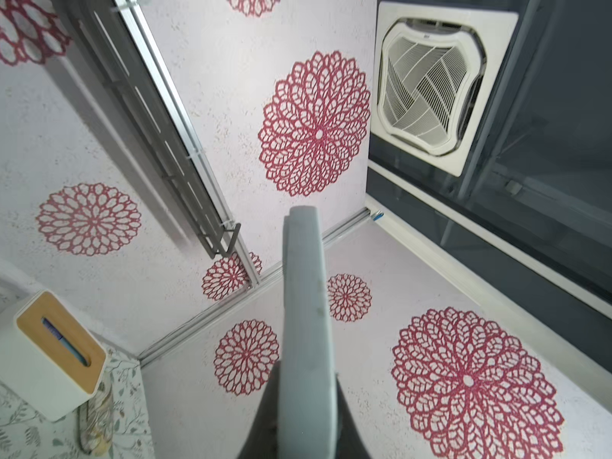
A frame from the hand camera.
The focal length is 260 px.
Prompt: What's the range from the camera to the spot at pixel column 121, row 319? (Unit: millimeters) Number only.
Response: 713

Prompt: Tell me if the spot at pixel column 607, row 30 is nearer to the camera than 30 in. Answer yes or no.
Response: no

